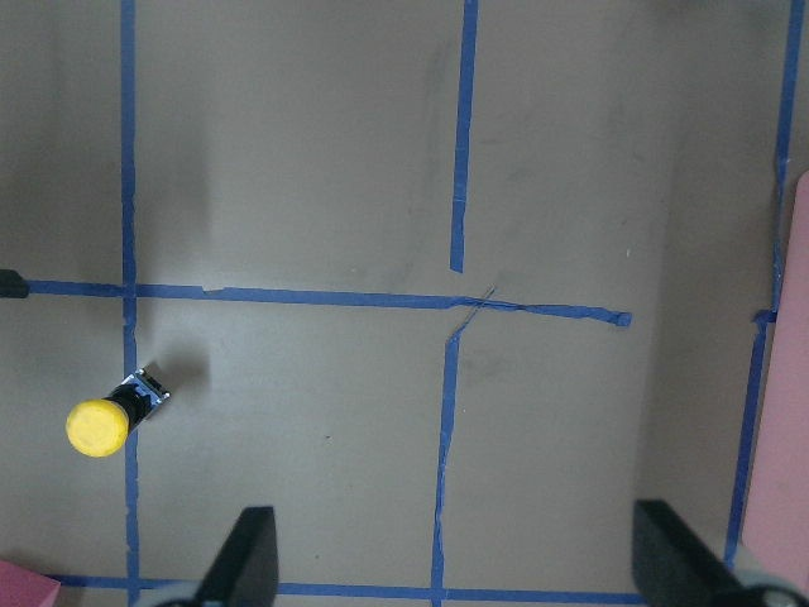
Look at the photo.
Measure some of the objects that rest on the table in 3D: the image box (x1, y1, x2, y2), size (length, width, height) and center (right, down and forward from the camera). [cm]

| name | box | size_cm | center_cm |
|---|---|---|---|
| black bottle with yellow cap | [66, 369, 171, 458] | [3.6, 3.2, 8.8] | [-19.2, 7.2, 40.5] |

